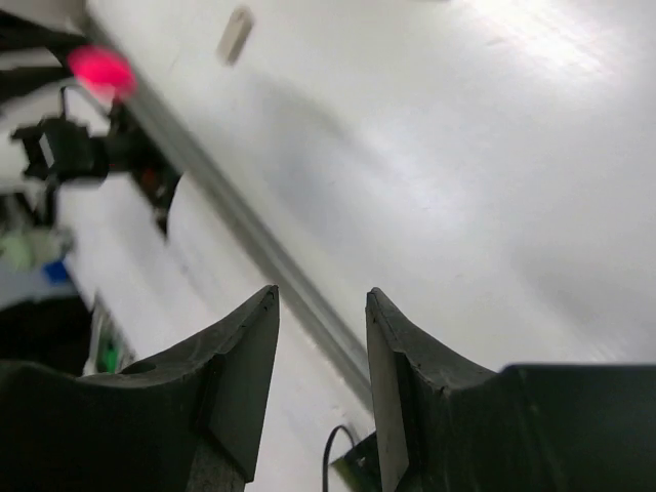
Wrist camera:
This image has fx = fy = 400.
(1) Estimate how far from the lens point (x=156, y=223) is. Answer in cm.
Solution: Approximately 64.3 centimetres.
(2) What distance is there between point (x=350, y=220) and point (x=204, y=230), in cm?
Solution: About 25.1 centimetres apart.
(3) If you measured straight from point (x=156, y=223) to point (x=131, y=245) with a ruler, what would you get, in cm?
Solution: Roughly 12.4 centimetres.
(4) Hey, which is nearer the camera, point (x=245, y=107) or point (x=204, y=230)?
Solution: Point (x=245, y=107), it seems.
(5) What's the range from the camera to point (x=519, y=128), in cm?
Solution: About 26.5 centimetres from the camera.
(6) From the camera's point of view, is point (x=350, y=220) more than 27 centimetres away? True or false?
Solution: true
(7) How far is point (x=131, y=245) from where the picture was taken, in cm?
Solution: 72.8 centimetres or so.
